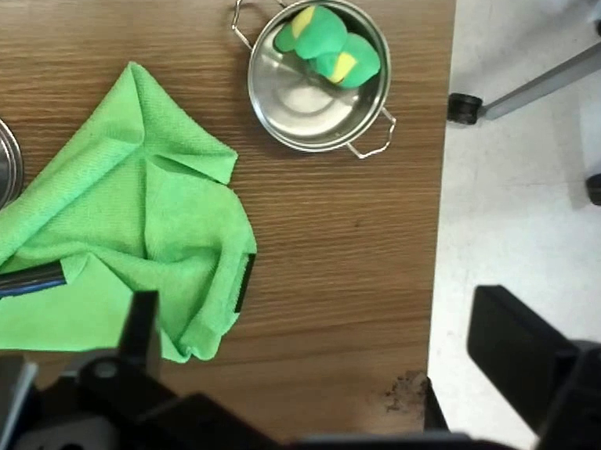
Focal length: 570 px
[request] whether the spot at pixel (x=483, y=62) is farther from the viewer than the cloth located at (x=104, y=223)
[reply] yes
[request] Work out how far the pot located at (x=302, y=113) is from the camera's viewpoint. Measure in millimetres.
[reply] The pot located at (x=302, y=113) sits about 413 millimetres away.
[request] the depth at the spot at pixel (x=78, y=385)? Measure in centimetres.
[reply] Depth: 10.4 centimetres.
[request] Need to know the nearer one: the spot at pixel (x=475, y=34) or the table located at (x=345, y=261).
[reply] Pretty sure it's the table located at (x=345, y=261).
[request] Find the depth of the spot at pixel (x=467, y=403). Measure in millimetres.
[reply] Estimated at 1365 millimetres.
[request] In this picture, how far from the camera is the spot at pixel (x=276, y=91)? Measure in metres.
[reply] 0.404 metres or so.
